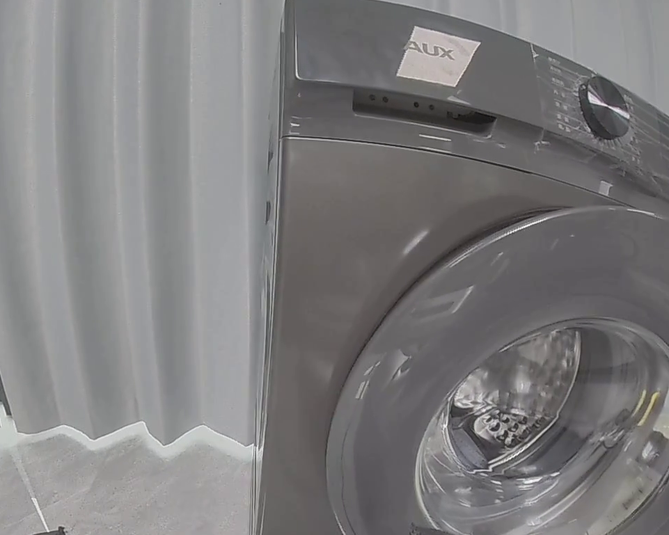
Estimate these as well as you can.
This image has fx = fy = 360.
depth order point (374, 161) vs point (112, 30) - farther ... Point (112, 30).
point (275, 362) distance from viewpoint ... 315 mm.
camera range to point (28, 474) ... 587 mm.
